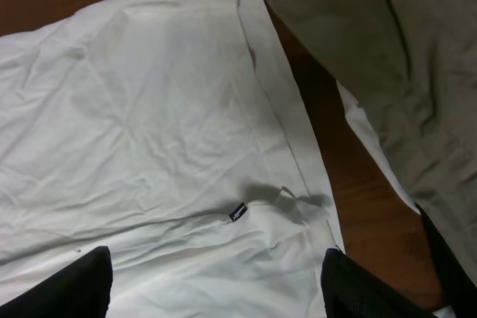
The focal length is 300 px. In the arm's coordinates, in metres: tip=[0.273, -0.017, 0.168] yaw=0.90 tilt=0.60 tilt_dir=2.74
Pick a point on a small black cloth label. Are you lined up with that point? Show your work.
Small black cloth label: at (236, 214)
Spot straight below the gripper: (251, 229)
Offset right in the image ≈ -0.013 m
Offset up in the image ≈ 0.014 m
Image right, in the arm's axes = (cos(yaw), sin(yaw)) = (cos(0.90), sin(0.90)) = (0.622, 0.783)
Image up, in the arm's axes = (-sin(yaw), cos(yaw)) = (-0.783, 0.622)
Move = offset right · image right + offset up · image up = -0.013 · (0.622, 0.783) + 0.014 · (-0.783, 0.622) = (-0.019, -0.001) m
Target = tip + move = (0.273, -0.017) + (-0.019, -0.001) = (0.254, -0.018) m
Distance to move = √((-0.019)² + (-0.001)²) = 0.019 m
Lined up (within 0.02 m)? 0.019 < 0.02, so yes
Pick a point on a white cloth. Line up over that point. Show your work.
White cloth: at (105, 131)
Spot straight below the gripper: (251, 229)
Offset right in the image ≈ -0.151 m
Offset up in the image ≈ 0.096 m
Image right, in the arm's axes = (cos(yaw), sin(yaw)) = (cos(0.90), sin(0.90)) = (0.622, 0.783)
Image up, in the arm's axes = (-sin(yaw), cos(yaw)) = (-0.783, 0.622)
Move = offset right · image right + offset up · image up = -0.151 · (0.622, 0.783) + 0.096 · (-0.783, 0.622) = (-0.169, -0.059) m
Target = tip + move = (0.273, -0.017) + (-0.169, -0.059) = (0.104, -0.076) m
Distance to move = √((-0.169)² + (-0.059)²) = 0.179 m
Lined up to begin with (within 0.02 m)? 0.179 ≥ 0.02, so no
